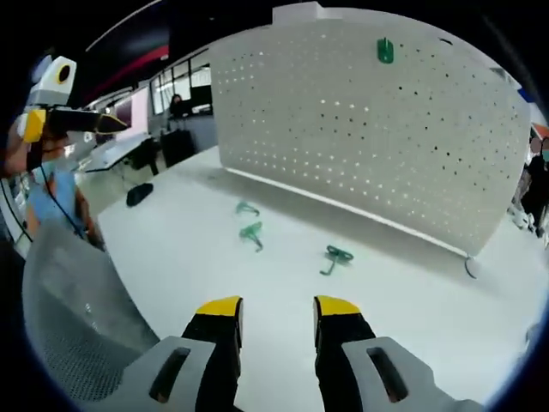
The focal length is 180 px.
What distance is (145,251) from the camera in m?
0.267

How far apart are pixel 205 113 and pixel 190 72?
10.631 ft

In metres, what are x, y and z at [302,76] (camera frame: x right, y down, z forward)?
(0.043, -0.239, 0.252)

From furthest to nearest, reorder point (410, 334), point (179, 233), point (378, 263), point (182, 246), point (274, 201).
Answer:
point (274, 201), point (179, 233), point (182, 246), point (378, 263), point (410, 334)

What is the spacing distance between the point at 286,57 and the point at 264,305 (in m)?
0.399

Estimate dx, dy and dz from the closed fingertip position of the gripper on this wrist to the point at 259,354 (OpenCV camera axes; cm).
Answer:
(-3.2, 10.1, 2.8)

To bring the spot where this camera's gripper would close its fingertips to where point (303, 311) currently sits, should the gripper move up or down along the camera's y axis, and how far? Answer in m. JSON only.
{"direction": "down", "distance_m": 0.065}

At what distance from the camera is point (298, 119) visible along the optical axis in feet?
1.012

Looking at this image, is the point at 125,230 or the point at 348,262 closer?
the point at 348,262

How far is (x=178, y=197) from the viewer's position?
40.0cm

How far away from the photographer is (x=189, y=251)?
273mm

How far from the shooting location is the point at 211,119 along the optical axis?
200.0 cm

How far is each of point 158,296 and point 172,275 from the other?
0.138 ft

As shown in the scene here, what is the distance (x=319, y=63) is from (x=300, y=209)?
27.9 centimetres

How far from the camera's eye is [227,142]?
17.32 inches

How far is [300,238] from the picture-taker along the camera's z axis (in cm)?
29.8

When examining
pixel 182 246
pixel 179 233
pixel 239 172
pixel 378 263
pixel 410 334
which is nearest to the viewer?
pixel 410 334

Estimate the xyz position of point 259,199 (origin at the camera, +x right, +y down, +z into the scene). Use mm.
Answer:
(-39, -29, 386)

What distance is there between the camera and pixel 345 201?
13.81 inches

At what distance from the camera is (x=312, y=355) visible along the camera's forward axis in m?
0.153

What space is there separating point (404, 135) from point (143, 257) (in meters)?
0.486

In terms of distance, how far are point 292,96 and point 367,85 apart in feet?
0.458

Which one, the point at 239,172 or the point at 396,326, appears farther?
the point at 239,172

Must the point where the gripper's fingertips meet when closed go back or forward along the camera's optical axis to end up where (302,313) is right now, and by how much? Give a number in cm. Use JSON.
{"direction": "forward", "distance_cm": 6.9}

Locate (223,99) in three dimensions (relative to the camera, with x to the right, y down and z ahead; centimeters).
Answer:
(-13.2, -27.7, 36.5)

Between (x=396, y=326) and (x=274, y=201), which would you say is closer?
(x=396, y=326)

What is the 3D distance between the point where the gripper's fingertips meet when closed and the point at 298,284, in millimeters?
112
